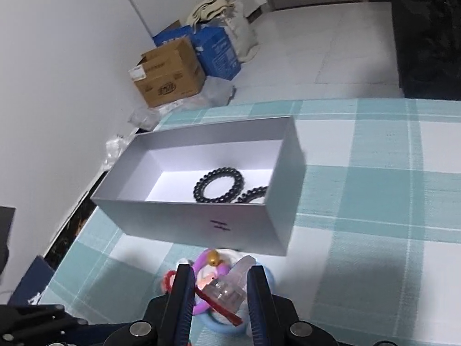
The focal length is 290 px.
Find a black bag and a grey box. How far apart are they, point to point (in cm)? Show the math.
Black bag: pixel (436, 23), depth ≈ 25.5 cm
Grey box: pixel (145, 193), depth ≈ 33.2 cm
Gap across the image ≈ 45.7 cm
Depth gap = 33.2 - 25.5 = 7.7 cm
Total distance = √(gap across the image² + depth gap²) = √(45.7² + 7.7²) = 46.3 cm
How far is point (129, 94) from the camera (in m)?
1.225
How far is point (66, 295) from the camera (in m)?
0.278
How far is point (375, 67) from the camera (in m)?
1.065
